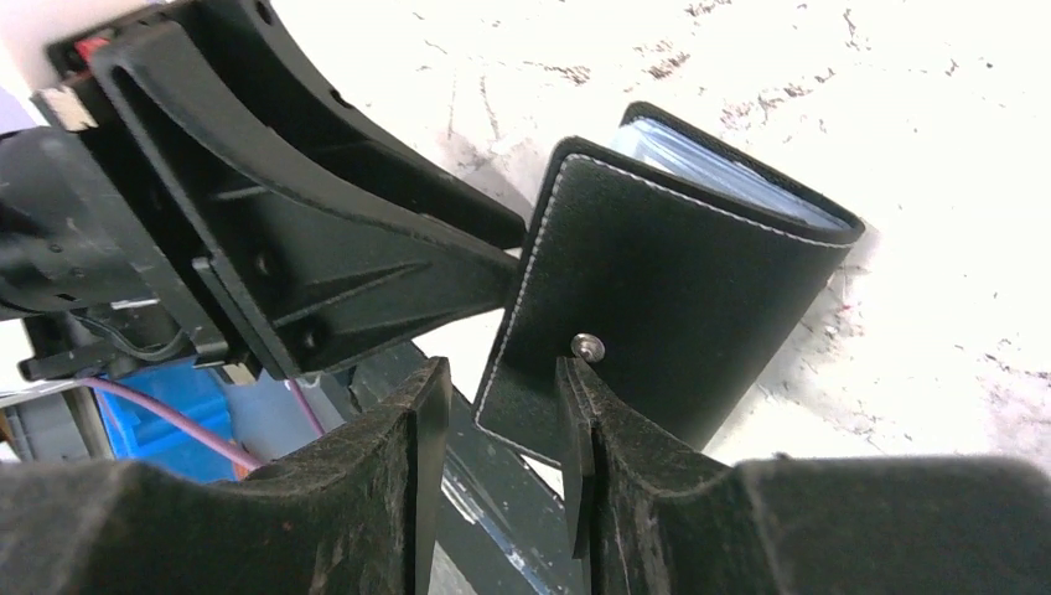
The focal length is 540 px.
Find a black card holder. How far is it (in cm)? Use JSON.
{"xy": [673, 269], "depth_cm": 12.9}
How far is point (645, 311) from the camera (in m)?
0.137
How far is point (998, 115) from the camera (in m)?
0.109
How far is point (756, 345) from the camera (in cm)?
13.4
